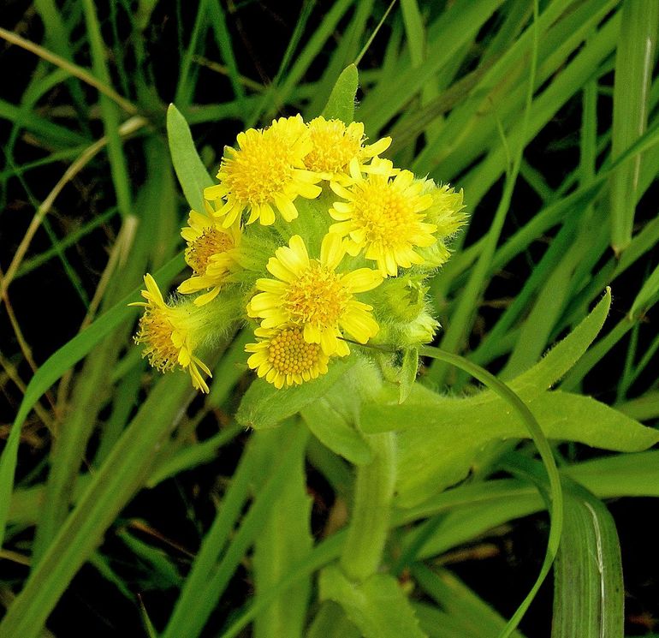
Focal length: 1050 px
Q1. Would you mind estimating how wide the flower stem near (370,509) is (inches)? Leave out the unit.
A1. 0.3

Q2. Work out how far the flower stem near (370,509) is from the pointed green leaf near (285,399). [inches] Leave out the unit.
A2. 1.7

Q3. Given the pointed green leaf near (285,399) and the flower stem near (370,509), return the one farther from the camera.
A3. flower stem

